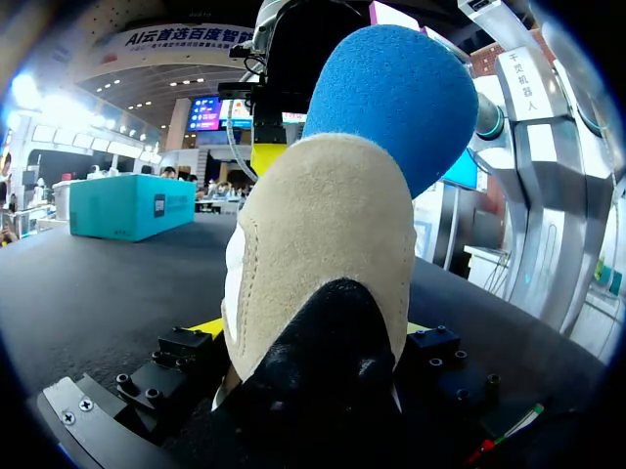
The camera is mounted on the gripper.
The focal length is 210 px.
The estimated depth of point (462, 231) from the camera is 1616 millimetres.
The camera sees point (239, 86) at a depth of 117 millimetres.
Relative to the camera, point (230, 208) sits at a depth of 2605 millimetres.
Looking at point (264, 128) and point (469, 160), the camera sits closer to point (264, 128).
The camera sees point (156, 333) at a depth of 113 millimetres.
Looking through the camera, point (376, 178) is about 60 millimetres away.
